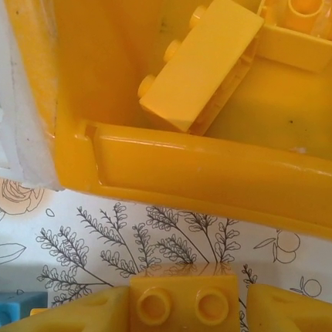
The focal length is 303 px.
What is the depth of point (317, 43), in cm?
11.0
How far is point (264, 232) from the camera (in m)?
0.124
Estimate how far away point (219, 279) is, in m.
0.085
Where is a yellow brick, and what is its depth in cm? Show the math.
Location: (183, 308)
Opposite edges: (129, 322), (238, 322)
Size in the image = 238 − 129 = 109 px
Physical size ≈ 3.1 cm
Depth = focal length × physical size / size in the image = 303 × 3.1 / 109 = 8.6 cm
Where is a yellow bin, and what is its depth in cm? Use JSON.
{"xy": [246, 179], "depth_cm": 8.7}
